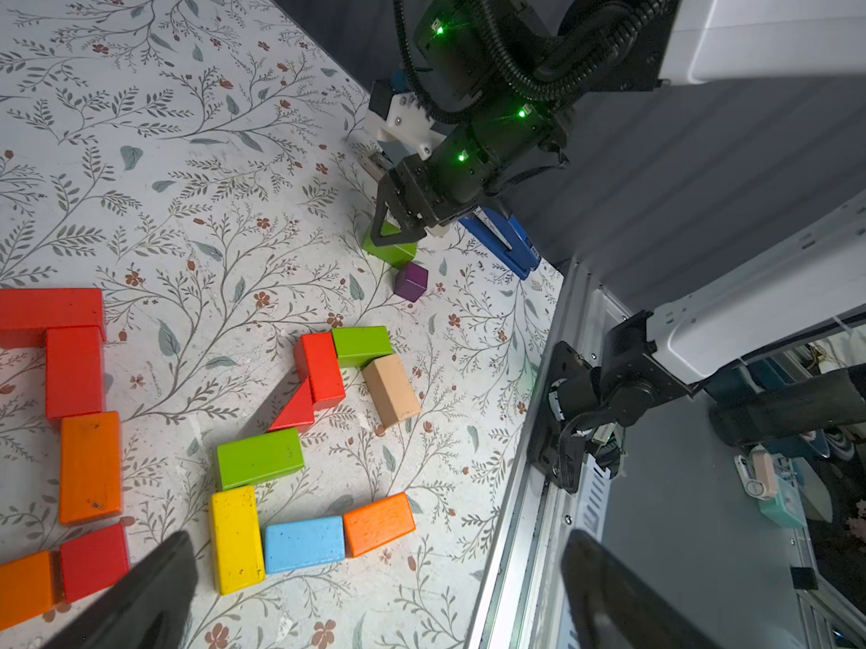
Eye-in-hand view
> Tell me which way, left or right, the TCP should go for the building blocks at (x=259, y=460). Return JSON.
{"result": "left"}
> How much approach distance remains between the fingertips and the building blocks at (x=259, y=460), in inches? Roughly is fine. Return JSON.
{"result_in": 6}
